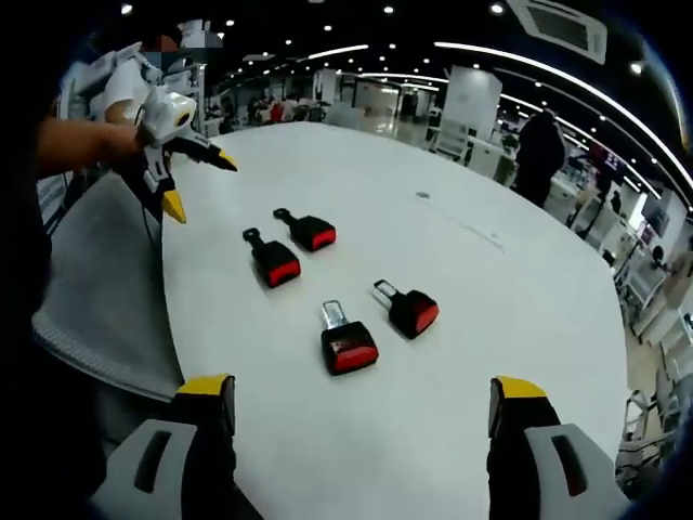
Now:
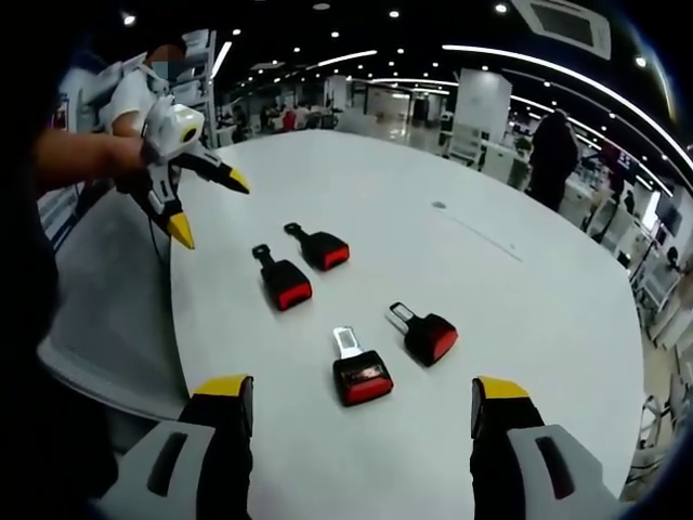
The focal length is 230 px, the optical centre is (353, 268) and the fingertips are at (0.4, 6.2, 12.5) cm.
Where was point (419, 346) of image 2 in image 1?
[402, 320]
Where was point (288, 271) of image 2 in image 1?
[278, 251]
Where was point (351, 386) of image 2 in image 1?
[338, 354]
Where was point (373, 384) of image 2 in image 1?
[359, 352]
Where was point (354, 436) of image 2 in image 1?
[339, 407]
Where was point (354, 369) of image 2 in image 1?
[342, 339]
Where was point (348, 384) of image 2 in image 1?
[335, 352]
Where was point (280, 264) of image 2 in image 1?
[270, 245]
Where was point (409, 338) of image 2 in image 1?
[393, 313]
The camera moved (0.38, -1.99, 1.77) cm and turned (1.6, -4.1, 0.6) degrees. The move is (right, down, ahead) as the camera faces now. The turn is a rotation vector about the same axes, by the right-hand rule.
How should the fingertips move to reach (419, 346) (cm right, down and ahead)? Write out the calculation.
In image 1: (402, 320)
Lens distortion: too large to triangulate
Estimated depth ≈ 23.3 cm
Right of the camera ≈ 7.2 cm
Down from the camera ≈ 8.5 cm
From the fingertips = (right, down, depth) - fingertips = (7.2, 8.5, 23.3) - (0.4, 6.2, 12.5) = (6.8, 2.3, 10.8) cm
Between the fingers? no
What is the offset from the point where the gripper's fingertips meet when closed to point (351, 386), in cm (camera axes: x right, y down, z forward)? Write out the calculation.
In image 1: (338, 354)
Lens distortion: too large to triangulate
Estimated depth ≈ 19.2 cm
Right of the camera ≈ -0.2 cm
Down from the camera ≈ 10.8 cm
From the fingertips = (right, down, depth) - fingertips = (-0.2, 10.8, 19.2) - (0.4, 6.2, 12.5) = (-0.6, 4.6, 6.7) cm
Between the fingers? no
